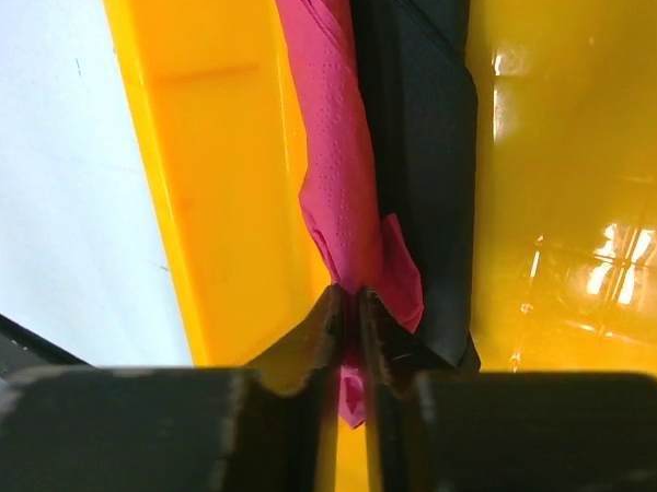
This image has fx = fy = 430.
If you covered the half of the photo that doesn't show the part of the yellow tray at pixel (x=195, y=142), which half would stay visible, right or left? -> Left.
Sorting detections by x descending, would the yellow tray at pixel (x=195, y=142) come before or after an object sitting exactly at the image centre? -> After.
